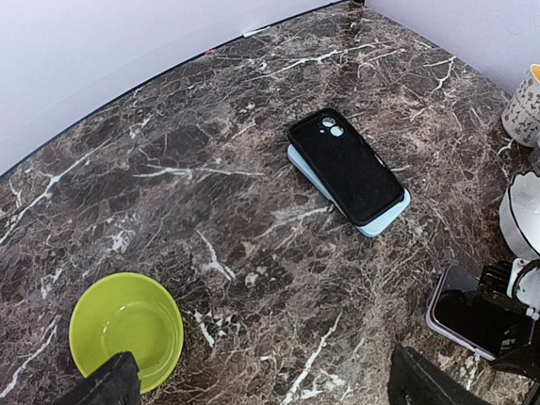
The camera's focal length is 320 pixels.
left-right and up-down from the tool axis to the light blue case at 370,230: 12.0 cm to the right, 7.9 cm down
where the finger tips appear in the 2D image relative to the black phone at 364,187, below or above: below
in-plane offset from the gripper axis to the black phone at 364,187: 11.6 cm to the right, 4.1 cm down
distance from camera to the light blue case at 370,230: 33.8 cm
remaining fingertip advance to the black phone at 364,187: 26.4 cm
